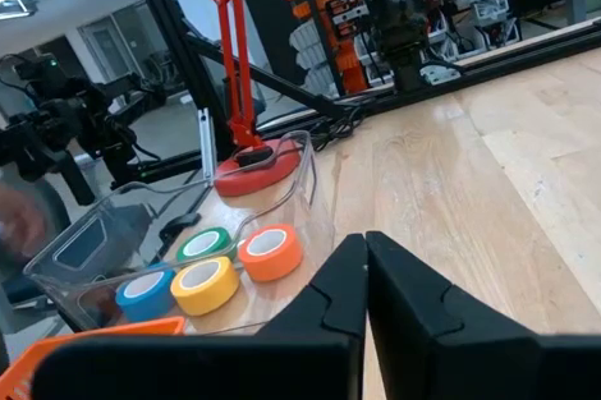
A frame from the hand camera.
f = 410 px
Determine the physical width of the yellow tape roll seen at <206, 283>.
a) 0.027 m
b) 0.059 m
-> b
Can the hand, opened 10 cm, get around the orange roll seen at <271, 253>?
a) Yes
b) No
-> a
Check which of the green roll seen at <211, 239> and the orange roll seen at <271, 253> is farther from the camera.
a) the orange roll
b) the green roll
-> b
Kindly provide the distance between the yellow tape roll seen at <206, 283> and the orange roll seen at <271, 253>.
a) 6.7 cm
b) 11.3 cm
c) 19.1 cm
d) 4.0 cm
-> a
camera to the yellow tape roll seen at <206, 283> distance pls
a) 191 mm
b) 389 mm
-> b
